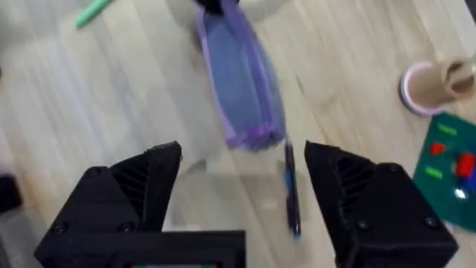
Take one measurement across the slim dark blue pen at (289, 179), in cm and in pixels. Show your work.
Actual size ≈ 13.8 cm
Opposite edges: (286, 139), (295, 238)
Size in pixels = √((295 - 286)² + (238 - 139)²) = 99 px
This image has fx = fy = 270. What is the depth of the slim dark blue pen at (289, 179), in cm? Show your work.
Distance from the camera = focal length · actual size / size in pixels = 270 · 13.8 / 99 = 37.6 cm
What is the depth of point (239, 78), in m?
0.31
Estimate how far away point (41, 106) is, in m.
0.37
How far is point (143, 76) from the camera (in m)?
0.38
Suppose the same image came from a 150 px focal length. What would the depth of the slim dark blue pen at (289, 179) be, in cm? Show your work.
Distance from the camera = focal length · actual size / size in pixels = 150 · 13.8 / 99 = 20.9 cm
